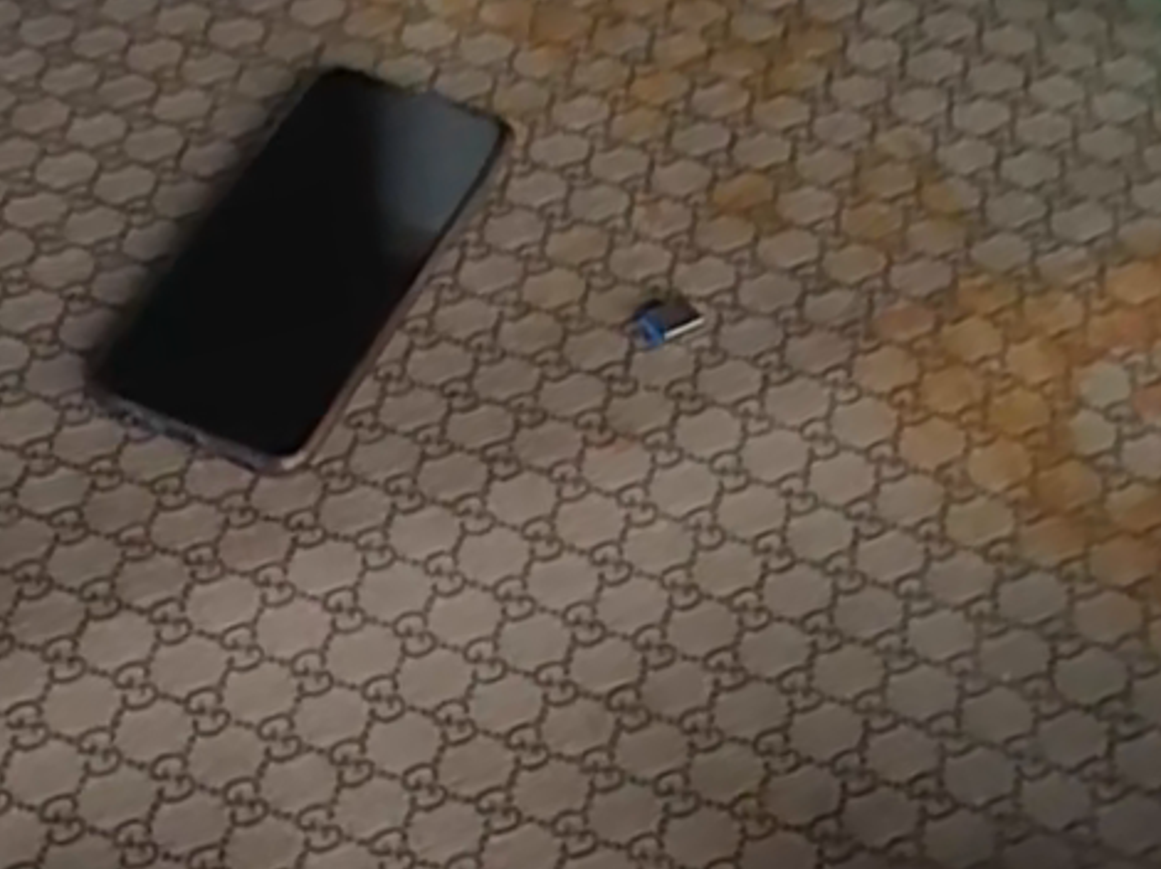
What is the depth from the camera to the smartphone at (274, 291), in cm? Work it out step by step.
Edge pixels: (420, 90), (176, 434)
Actual size across the view ≈ 14.2 cm
Size in the image = √((420 - 176)² + (434 - 90)²) = 422 px
Focal length ≈ 1650 px
Distance = focal length · actual size / size in the image = 1650 · 14.2 / 422 = 55.5 cm
